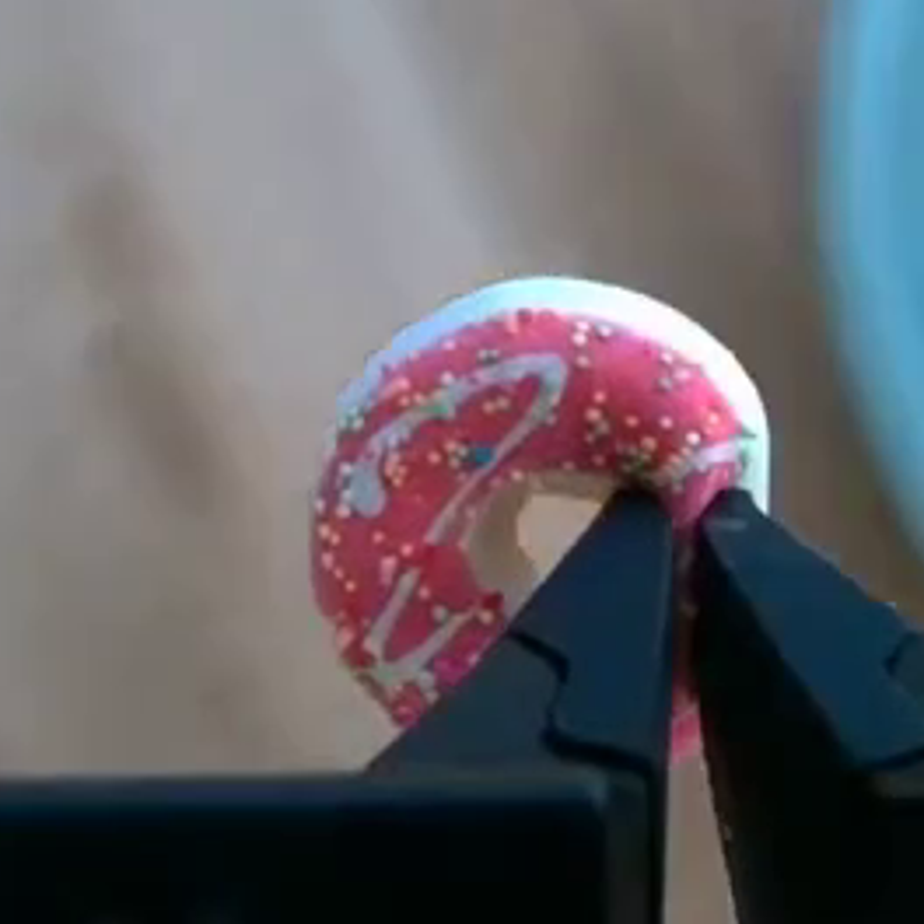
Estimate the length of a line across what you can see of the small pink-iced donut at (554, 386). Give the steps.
Real size ≈ 4.4 cm
Edges: (312, 585), (710, 337)
Size in the image = sqrt((710 - 312)^2 + (585 - 337)^2) = 469 px
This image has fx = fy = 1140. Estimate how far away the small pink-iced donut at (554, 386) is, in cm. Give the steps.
Distance = focal length * real size / size in the image = 1140 * 4.4 / 469 = 10.7 cm
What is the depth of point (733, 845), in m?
0.085
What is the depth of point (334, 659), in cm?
15.6
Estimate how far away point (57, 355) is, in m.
0.156
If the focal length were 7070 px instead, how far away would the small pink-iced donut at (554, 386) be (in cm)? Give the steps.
Distance = focal length * real size / size in the image = 7070 * 4.4 / 469 = 66.3 cm
